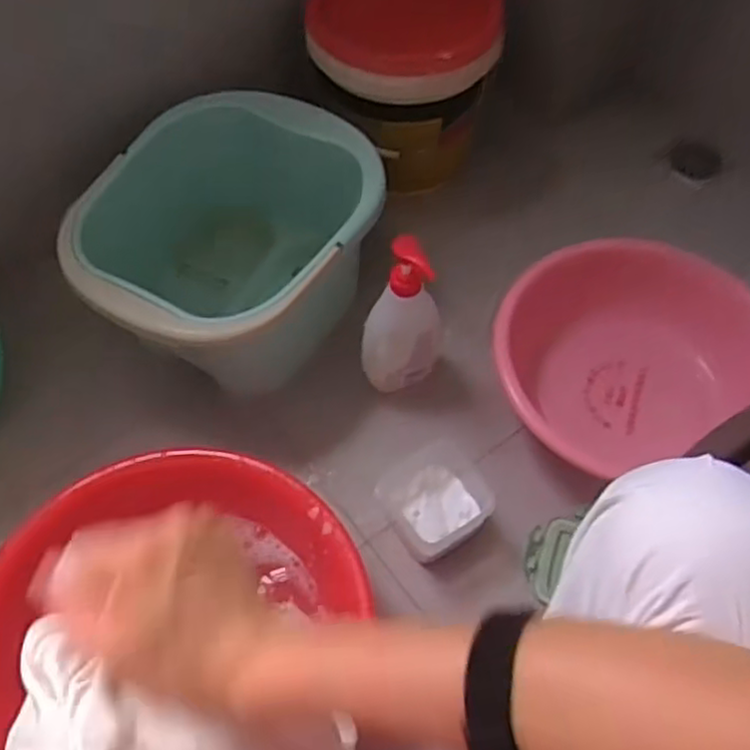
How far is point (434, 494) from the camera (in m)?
0.801
